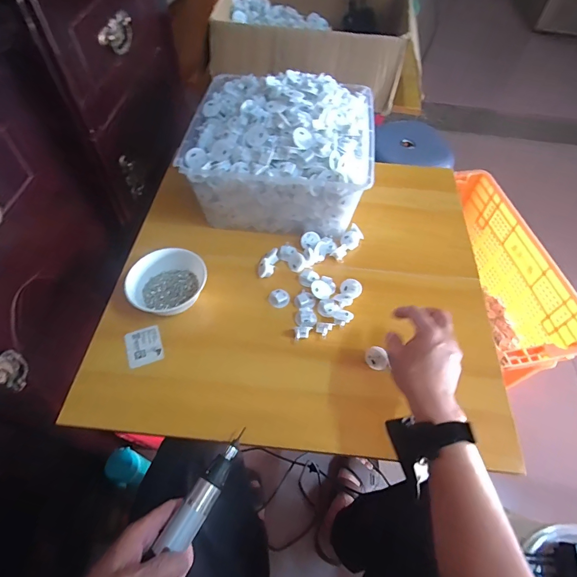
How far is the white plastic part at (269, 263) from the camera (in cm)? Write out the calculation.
Edge pixels: (274, 248), (262, 278)
Real size ≈ 5.6 cm
Apparent size = √((274 - 262)² + (278 - 248)²) = 32 px
Focal length ≈ 370 px
Depth = focal length · real size / apparent size = 370 · 5.6 / 32 = 64.8 cm
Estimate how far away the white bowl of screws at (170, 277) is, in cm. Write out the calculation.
Edge pixels: (123, 282), (206, 282)
Real size ≈ 12.9 cm
Apparent size = 206 - 123 = 83 px
Depth = focal length · real size / apparent size = 370 · 12.9 / 83 = 57.5 cm
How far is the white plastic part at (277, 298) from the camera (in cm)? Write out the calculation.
Edge pixels: (268, 298), (290, 298)
Real size ≈ 3.6 cm
Apparent size = 290 - 268 = 22 px
Depth = focal length · real size / apparent size = 370 · 3.6 / 22 = 60.5 cm
